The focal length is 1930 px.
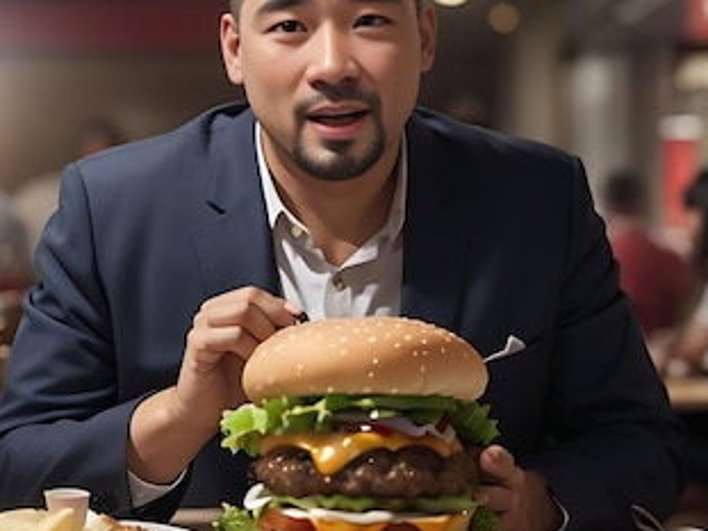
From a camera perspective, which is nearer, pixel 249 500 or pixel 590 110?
pixel 249 500

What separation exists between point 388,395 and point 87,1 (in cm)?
1365

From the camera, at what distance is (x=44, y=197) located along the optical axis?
11.6 meters

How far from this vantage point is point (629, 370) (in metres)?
2.70

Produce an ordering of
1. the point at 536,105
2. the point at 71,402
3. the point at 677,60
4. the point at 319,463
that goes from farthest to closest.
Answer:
the point at 536,105
the point at 677,60
the point at 71,402
the point at 319,463

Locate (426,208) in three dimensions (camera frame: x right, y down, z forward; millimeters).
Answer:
(101, -79, 2671)

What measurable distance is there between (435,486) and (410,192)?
0.75 metres

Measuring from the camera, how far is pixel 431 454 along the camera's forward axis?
2024 millimetres

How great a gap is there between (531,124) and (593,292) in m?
14.4

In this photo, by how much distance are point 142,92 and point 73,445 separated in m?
13.7

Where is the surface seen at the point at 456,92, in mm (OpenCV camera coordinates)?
(912, -1543, 17199)

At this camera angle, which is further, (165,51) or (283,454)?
(165,51)

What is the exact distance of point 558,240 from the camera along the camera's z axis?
2.72 meters

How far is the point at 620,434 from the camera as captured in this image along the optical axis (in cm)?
264

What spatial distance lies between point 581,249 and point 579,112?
13.5m

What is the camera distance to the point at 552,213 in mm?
2738

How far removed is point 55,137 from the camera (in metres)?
15.5

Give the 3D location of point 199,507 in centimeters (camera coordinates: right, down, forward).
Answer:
(-22, 34, 278)

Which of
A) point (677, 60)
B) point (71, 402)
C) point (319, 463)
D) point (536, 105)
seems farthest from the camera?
point (536, 105)

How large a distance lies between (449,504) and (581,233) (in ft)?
2.66

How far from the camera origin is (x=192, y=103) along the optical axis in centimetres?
1579

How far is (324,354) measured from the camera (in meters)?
2.00

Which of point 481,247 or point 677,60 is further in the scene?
point 677,60
